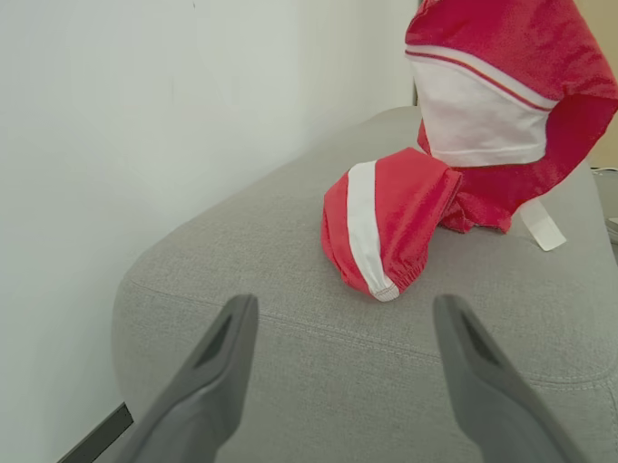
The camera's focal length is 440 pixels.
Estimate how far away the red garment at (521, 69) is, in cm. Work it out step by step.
Real size: about 14.7 cm
Edges: (419, 98), (597, 48)
Size in the image = sqrt((597 - 419)^2 + (98 - 48)^2) = 185 px
Depth = focal length * real size / size in the image = 440 * 14.7 / 185 = 35.0 cm
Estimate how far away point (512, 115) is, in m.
0.376
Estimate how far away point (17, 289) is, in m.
0.484
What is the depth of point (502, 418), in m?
0.076
